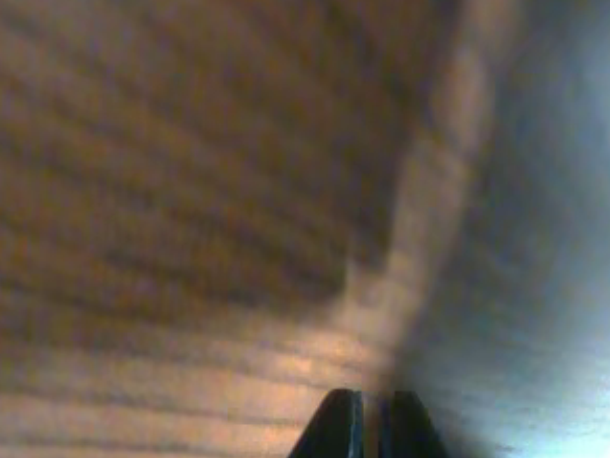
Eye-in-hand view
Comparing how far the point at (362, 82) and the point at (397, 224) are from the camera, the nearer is the point at (362, 82).
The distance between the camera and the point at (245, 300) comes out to 10.0 cm.
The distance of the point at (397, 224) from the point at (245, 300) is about 3.0 cm.
